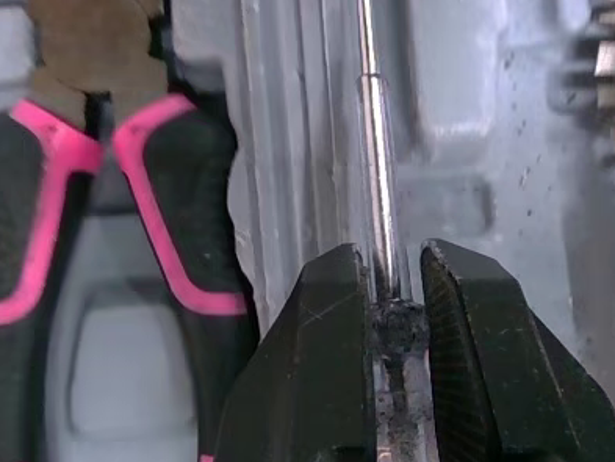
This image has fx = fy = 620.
Prompt: Check which of the spot at (312, 284) and the spot at (268, 2) is farther from the camera.
Response: the spot at (268, 2)

Prompt: Which is the more distant of the spot at (474, 422) and the spot at (43, 314)?
Response: the spot at (43, 314)

Prompt: Of the spot at (260, 406) and the spot at (71, 187), which one is farther from the camera?
Response: the spot at (71, 187)

Prompt: Can you tell how far the spot at (5, 118) is from the camera?
Response: around 12.0 centimeters

Prompt: Tell me how far it is between the spot at (260, 406) and the spot at (71, 187).
Response: around 7.3 centimeters

Prompt: The spot at (5, 118) and the spot at (43, 314): distance?
Response: around 3.8 centimeters

